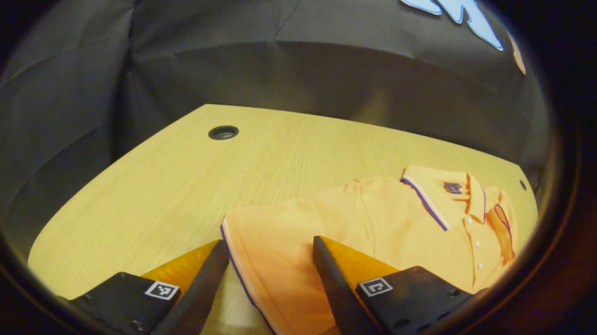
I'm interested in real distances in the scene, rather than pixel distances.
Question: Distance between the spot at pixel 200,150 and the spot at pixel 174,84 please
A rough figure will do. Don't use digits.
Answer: thirty-seven centimetres

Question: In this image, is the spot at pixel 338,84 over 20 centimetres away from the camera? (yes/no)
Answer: yes

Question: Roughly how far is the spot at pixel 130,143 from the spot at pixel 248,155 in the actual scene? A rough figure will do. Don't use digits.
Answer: sixty-seven centimetres

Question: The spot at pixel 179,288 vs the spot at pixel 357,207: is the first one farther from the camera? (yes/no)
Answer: no

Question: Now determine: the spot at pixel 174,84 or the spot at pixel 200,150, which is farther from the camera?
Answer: the spot at pixel 174,84

